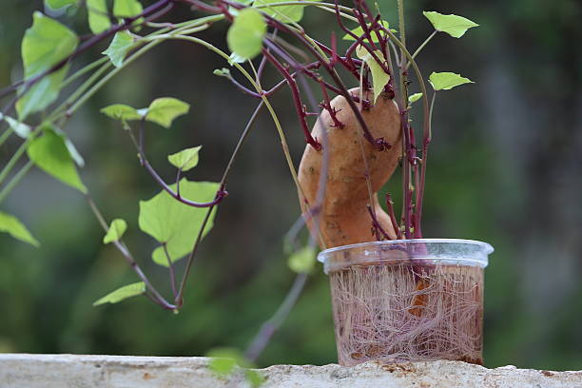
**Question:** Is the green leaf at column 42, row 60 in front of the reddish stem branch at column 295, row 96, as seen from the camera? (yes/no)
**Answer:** yes

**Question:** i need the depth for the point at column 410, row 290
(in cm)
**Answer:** 68.1 centimeters

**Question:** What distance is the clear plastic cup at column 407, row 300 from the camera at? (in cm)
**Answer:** 68.0 centimeters

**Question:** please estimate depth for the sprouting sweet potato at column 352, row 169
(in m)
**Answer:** 0.712 meters

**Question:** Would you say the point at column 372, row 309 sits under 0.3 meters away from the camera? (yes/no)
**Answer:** no

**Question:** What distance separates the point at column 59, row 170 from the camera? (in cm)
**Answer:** 57.7 centimeters

